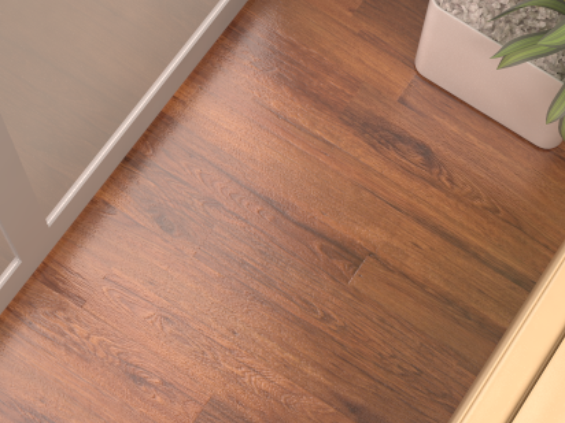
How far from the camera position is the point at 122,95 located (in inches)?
109

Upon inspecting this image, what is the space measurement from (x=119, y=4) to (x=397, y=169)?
0.83 m

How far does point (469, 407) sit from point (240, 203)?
3.68ft

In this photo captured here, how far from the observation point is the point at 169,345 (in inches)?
110

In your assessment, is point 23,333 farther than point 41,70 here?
Yes

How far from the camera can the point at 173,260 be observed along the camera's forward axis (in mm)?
2877

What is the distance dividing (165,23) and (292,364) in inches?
31.9

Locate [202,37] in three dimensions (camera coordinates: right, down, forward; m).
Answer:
(-0.19, -0.41, 2.98)

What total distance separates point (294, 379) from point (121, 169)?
66 cm

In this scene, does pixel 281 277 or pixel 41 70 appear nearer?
pixel 41 70

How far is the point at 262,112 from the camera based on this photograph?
3033 mm

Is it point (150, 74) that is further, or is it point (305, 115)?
point (305, 115)

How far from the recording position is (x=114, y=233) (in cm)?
290

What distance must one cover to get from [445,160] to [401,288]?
353mm

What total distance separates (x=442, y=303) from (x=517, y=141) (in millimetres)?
473

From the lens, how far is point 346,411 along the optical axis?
108 inches

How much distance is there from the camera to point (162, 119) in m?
3.02

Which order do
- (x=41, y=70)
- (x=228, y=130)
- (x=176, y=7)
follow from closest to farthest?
1. (x=41, y=70)
2. (x=176, y=7)
3. (x=228, y=130)

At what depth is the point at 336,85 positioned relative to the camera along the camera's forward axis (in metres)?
3.07

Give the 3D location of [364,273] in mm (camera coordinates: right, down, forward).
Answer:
(194, 146, 2875)

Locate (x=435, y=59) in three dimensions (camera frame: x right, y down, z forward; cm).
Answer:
(37, -37, 298)

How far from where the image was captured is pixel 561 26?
240 centimetres

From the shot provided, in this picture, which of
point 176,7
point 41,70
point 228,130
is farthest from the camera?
point 228,130
